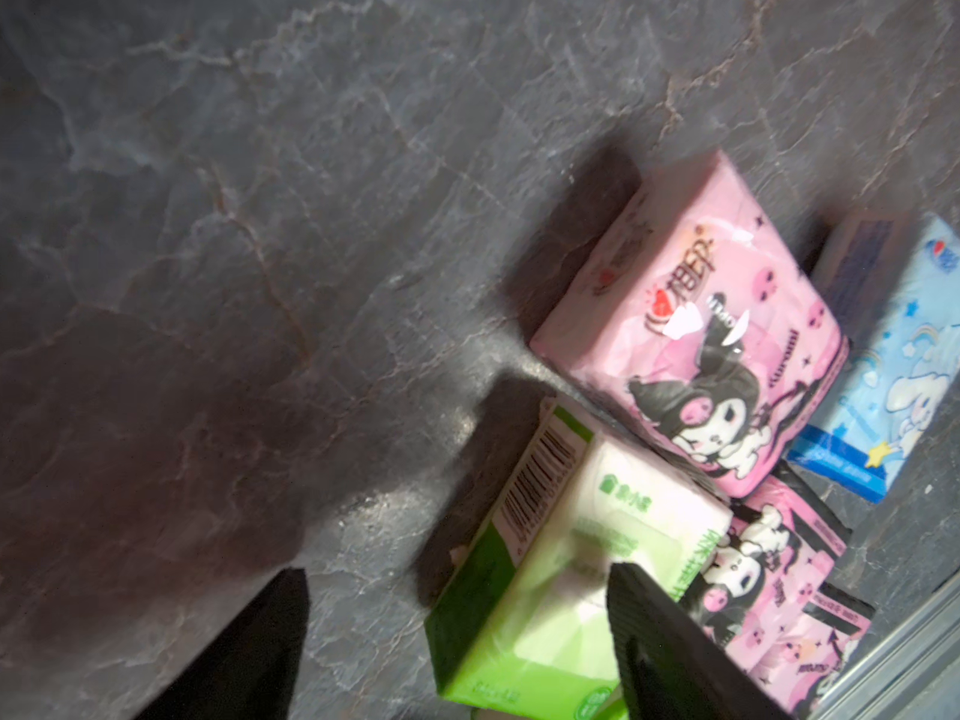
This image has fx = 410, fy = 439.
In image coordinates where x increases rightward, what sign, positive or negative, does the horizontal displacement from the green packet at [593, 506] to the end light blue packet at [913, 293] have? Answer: positive
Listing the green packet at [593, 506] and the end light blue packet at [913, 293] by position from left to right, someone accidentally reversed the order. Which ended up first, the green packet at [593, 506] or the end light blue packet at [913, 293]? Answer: the end light blue packet
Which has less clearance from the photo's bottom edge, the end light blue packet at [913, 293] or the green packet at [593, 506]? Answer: the green packet
